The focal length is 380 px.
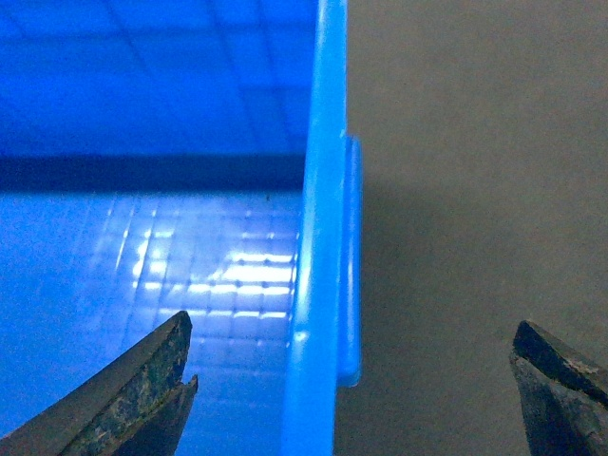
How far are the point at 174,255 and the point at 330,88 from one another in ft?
0.706

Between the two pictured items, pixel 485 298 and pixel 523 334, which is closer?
pixel 523 334

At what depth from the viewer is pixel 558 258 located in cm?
30.1

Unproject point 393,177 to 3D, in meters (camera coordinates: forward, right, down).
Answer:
(0.351, 0.077, -0.054)

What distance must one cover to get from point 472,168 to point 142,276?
30.5cm

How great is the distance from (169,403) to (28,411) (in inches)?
10.38

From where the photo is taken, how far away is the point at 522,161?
0.349 meters

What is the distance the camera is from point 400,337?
28.0 centimetres

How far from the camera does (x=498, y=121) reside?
377 millimetres

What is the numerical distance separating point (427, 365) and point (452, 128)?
23.3cm

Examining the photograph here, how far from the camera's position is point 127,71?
0.869 ft

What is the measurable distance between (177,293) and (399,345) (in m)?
0.174

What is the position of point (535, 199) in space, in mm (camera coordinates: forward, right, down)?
(329, 196, -32)

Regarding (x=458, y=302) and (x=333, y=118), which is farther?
(x=458, y=302)

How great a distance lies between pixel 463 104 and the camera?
393mm

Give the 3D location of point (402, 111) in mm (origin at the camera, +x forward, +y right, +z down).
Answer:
(394, 95, -129)

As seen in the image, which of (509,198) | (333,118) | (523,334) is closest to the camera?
(523,334)

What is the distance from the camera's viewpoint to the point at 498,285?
11.55 inches

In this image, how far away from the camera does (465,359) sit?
0.882 ft

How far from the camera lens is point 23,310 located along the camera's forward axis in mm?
305

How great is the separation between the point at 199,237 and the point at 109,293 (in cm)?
8.3

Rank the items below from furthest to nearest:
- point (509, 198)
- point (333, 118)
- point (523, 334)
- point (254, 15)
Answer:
point (509, 198) → point (254, 15) → point (333, 118) → point (523, 334)

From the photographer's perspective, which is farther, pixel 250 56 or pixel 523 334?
pixel 250 56
